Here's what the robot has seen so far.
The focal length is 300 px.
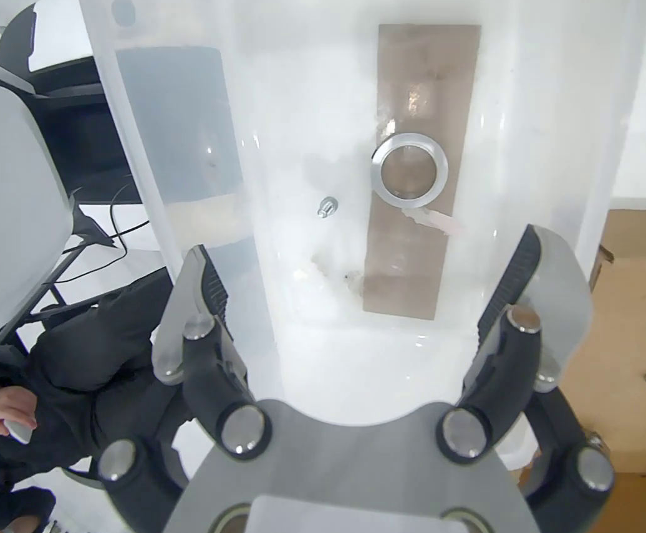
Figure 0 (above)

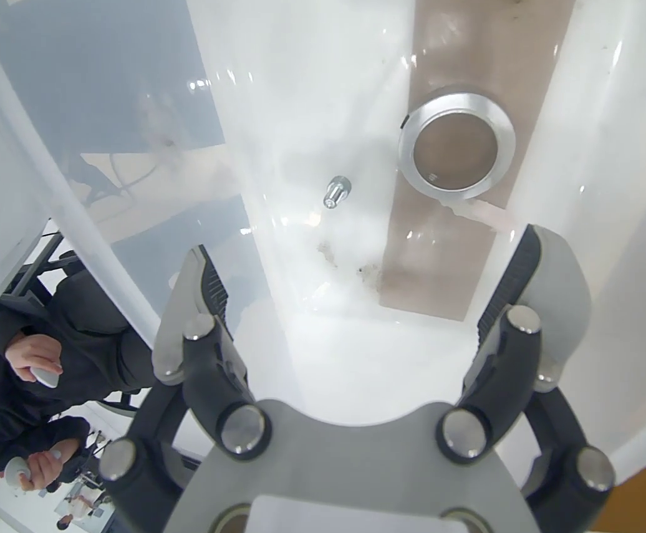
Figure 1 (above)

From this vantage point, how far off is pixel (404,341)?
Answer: 0.252 metres or so.
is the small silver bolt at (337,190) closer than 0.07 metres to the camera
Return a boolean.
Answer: False
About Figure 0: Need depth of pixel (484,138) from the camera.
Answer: Its depth is about 0.174 metres.
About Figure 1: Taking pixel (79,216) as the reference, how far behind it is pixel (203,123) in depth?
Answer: Pixel (203,123) is farther by 0.054 metres.
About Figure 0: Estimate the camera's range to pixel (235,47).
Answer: Around 0.176 metres.
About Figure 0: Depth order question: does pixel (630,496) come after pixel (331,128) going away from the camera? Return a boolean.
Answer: True
